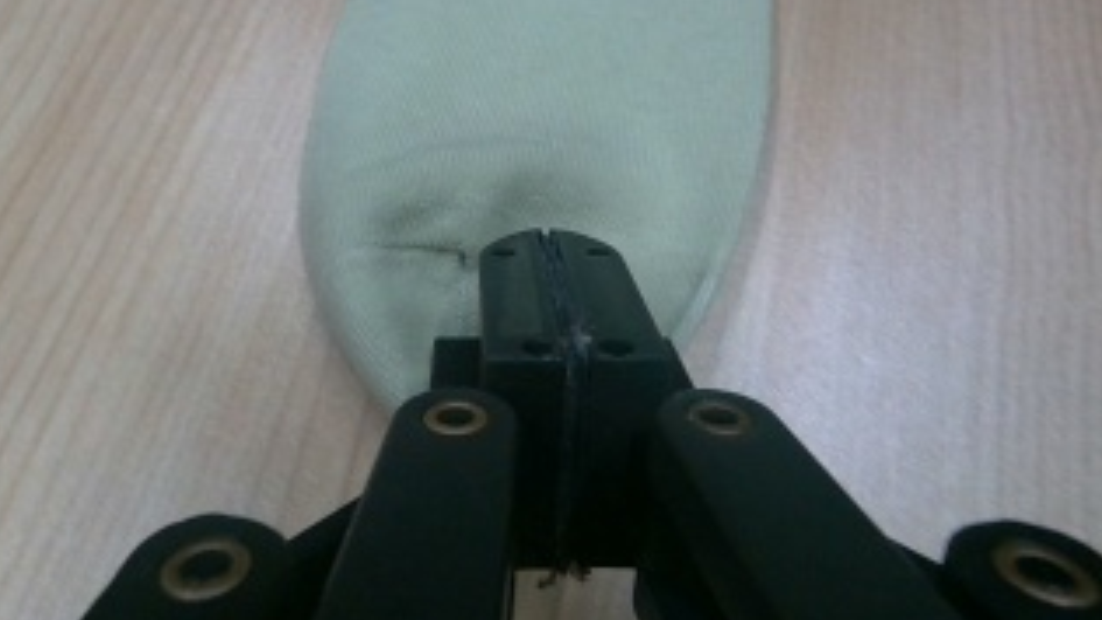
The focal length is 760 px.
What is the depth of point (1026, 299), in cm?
11.1
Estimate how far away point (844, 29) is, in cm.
13.5
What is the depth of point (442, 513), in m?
0.059
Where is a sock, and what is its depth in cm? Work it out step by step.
Position in the image: (547, 82)
Endpoints: (316, 114), (760, 139)
Size in the image = √((760 − 316)² + (139 − 114)²) = 445 px
True size ≈ 7.3 cm
Depth = focal length × true size ÷ size in the image = 760 × 7.3 ÷ 445 = 12.5 cm
